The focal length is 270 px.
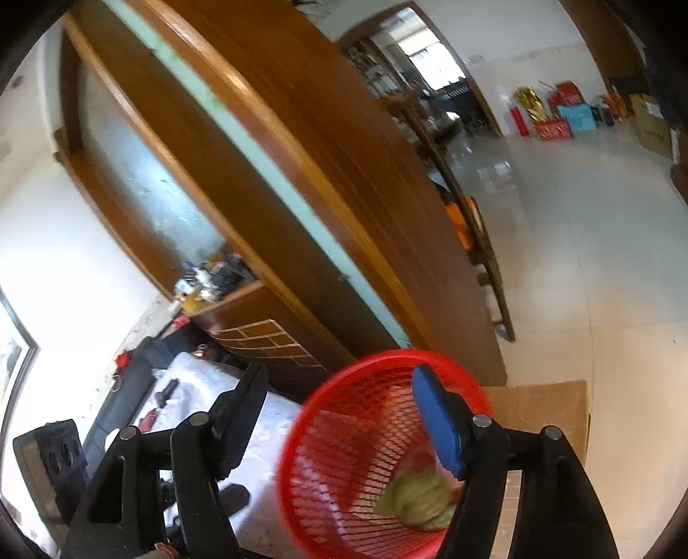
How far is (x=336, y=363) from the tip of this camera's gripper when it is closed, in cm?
60.0

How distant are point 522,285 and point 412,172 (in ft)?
3.605

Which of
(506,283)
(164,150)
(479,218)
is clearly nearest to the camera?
(164,150)

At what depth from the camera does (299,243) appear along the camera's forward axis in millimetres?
566

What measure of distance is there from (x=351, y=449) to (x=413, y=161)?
19.33 inches

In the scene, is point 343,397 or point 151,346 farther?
point 151,346

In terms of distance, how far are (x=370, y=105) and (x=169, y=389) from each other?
947 millimetres

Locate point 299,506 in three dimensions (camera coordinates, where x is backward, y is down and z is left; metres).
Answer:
(-0.200, 0.208, 0.040)

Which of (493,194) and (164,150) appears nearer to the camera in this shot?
(164,150)

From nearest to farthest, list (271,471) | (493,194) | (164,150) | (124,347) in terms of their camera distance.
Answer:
1. (271,471)
2. (164,150)
3. (124,347)
4. (493,194)

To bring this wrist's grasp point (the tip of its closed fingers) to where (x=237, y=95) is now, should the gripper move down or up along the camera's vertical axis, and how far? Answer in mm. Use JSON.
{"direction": "up", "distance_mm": 266}

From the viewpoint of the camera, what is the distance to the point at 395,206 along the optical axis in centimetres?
37.6

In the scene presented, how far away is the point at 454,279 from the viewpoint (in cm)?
51.5

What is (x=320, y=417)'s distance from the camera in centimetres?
27.8

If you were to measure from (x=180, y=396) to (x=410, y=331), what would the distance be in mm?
676

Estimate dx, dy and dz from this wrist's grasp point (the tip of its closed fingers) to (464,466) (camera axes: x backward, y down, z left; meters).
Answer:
(0.066, 0.016, -0.038)

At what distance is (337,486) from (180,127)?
0.647 metres

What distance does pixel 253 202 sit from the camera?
0.491 meters

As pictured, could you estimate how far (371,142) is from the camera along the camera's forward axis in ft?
1.165

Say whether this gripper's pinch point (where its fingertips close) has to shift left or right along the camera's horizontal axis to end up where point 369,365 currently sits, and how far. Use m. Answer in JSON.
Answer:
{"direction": "right", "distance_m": 0.031}

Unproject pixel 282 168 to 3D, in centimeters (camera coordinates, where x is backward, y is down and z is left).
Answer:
(-28.7, -15.7, 6.8)

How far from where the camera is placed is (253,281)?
1.939 ft

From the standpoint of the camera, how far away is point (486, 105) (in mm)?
2367

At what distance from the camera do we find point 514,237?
4.581 ft

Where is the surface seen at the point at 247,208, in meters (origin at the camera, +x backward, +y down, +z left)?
(-0.483, -0.178, 0.182)

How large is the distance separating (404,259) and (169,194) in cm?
84.8

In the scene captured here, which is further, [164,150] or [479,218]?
[479,218]
